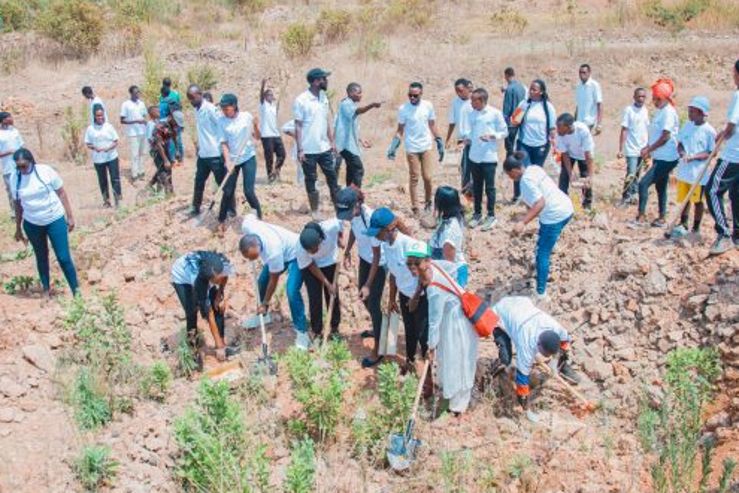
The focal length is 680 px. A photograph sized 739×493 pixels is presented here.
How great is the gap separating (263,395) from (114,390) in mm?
1259

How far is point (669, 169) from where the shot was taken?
23.4 feet

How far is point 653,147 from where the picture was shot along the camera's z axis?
7042 millimetres

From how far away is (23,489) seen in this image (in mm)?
4328

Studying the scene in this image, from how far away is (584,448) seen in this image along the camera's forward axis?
4807 mm

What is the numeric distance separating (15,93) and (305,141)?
12.0m

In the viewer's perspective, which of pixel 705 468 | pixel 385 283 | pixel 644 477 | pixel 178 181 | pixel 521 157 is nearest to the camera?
pixel 705 468

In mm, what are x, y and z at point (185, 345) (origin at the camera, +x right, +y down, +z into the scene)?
(-1592, 858, 5938)

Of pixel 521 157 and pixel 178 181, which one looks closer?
pixel 521 157

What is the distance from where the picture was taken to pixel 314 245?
216 inches

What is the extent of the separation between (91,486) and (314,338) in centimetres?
230

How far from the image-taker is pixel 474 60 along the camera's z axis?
674 inches

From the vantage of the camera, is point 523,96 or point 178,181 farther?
point 178,181

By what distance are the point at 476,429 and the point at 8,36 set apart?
65.3 ft

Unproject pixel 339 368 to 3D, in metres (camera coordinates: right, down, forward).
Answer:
(-0.22, 0.91, 5.15)

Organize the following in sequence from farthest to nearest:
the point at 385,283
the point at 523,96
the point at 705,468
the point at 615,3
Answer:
the point at 615,3
the point at 523,96
the point at 385,283
the point at 705,468

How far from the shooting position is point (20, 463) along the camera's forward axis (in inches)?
181

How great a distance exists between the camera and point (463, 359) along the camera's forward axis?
513 cm

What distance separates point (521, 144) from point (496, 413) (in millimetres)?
3793

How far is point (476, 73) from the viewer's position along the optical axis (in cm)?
1634

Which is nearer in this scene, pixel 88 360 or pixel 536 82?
pixel 88 360

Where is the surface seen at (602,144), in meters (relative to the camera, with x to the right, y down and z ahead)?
(4.35, -1.91, 12.58)

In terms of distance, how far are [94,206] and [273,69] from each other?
7619 mm
